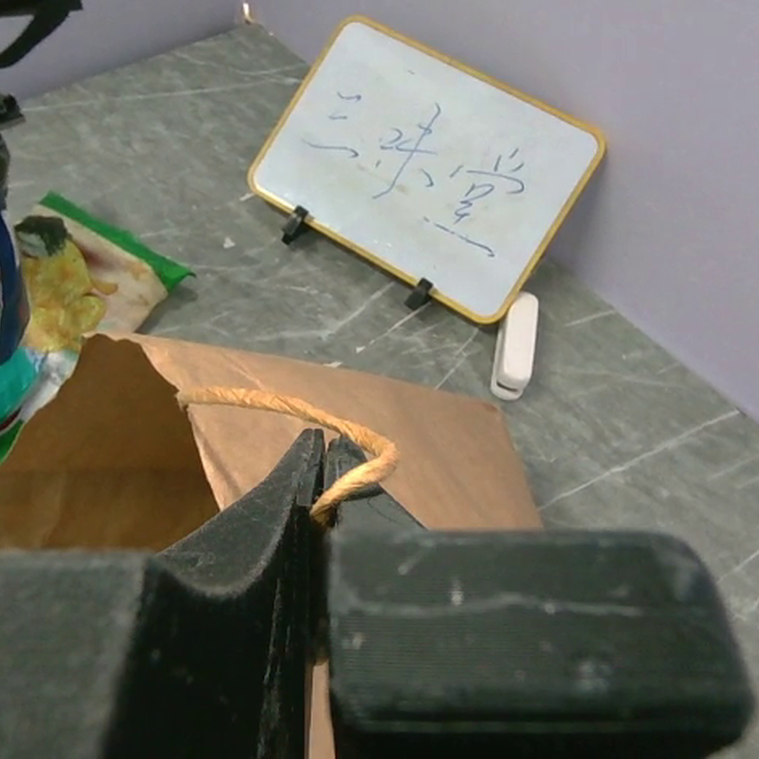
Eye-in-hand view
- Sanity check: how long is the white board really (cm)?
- 30 centimeters.
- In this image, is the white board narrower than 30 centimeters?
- Yes.
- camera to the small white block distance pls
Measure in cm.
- 57 centimeters.
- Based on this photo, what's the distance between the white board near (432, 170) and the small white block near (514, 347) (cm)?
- 19 centimeters.
